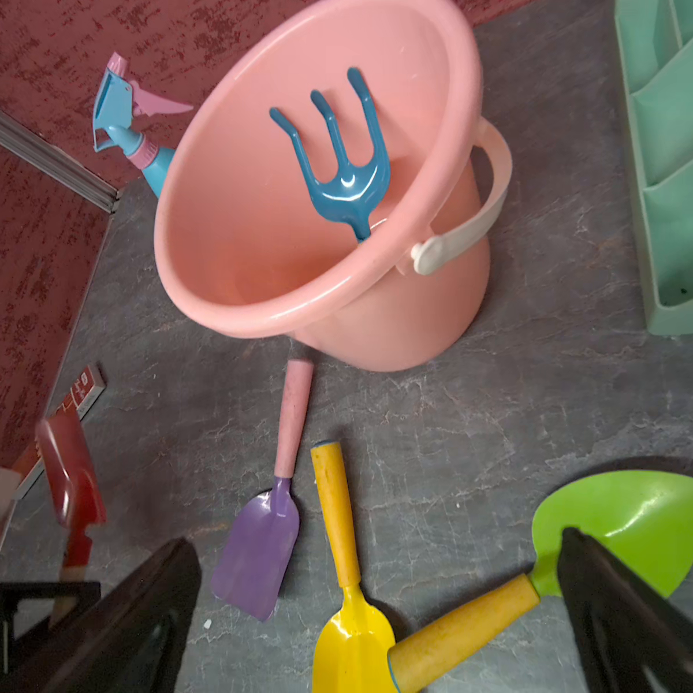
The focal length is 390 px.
[request] Suppose the picture is rotated 180 degrees. Which side of the gripper would the purple blade then be on, left or right?
[reply] Right.
[request] If someone looked at this image through the back of the sheet, on which side of the blue spray bottle at (124, 102) would they see the purple blade, right or left?
[reply] Left.
